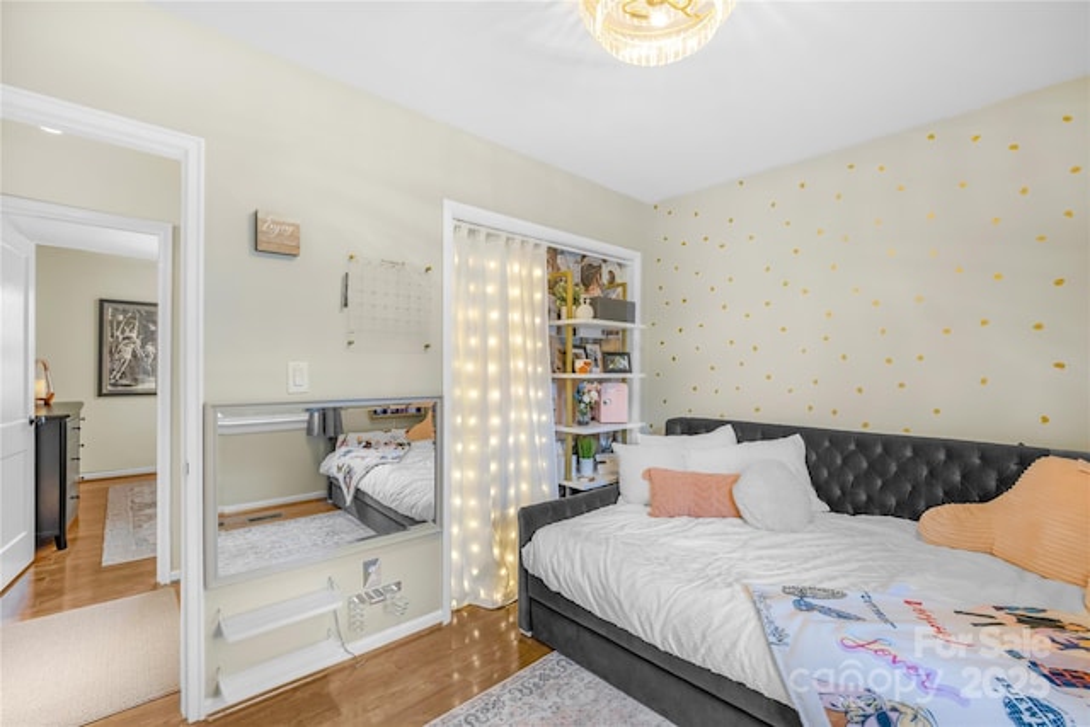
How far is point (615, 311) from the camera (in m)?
3.457
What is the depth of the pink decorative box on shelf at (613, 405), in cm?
352.0
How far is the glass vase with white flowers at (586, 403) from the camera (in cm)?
345.7
